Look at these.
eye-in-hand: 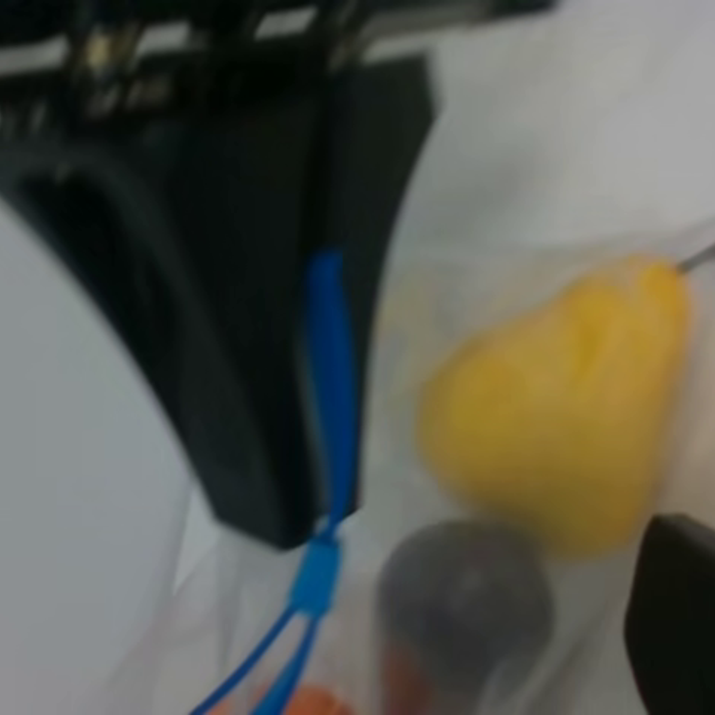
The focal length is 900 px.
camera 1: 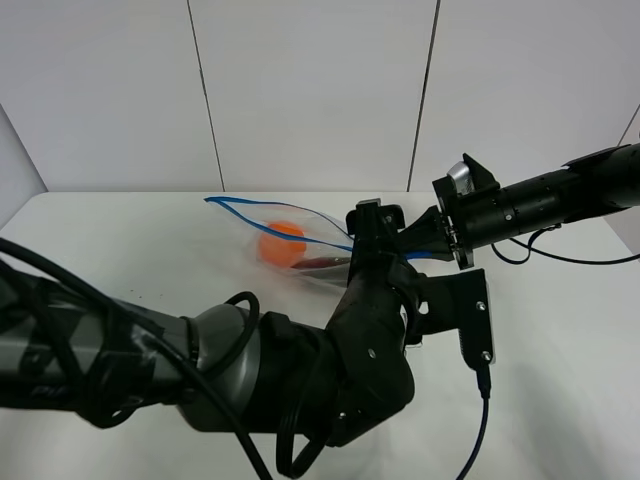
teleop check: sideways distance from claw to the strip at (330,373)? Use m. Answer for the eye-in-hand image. right 0.005
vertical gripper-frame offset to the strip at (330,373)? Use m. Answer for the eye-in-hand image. up 0.034
